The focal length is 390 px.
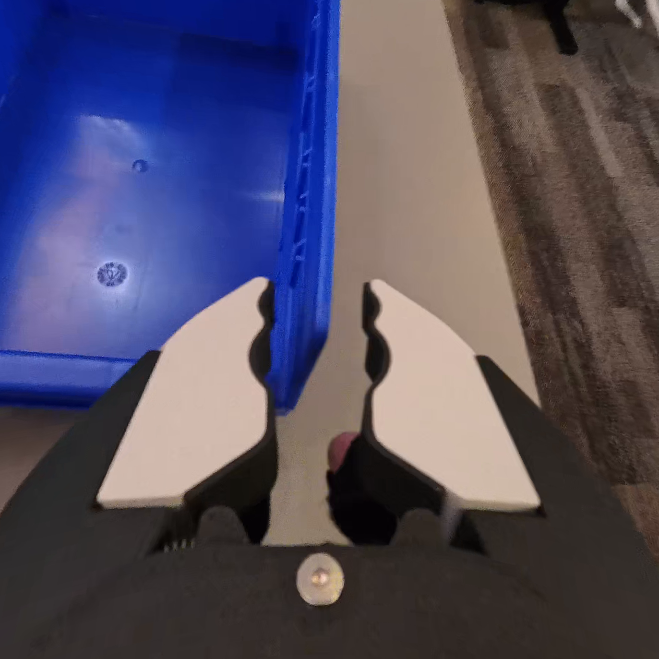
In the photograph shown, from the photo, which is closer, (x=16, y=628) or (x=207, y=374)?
(x=16, y=628)

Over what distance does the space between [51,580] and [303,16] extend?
1.118ft

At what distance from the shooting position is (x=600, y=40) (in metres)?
1.721

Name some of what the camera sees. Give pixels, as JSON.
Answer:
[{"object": "blue bin", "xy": [312, 197]}]

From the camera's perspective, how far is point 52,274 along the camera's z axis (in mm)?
206

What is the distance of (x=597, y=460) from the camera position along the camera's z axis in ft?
3.452

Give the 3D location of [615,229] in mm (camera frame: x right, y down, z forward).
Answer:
(977, -354, 1336)

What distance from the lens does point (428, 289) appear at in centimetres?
24.6

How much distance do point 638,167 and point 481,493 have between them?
6.304ft

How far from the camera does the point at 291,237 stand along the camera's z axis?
18.9 cm

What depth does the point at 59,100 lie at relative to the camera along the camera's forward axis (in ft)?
0.794

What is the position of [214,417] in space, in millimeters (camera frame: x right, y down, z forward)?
(-23, 17, 77)

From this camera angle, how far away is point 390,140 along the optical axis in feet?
0.929

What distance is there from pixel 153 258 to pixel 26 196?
0.083m

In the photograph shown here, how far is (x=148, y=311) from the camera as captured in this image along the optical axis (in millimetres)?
209

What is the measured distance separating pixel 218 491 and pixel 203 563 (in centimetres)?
1.5
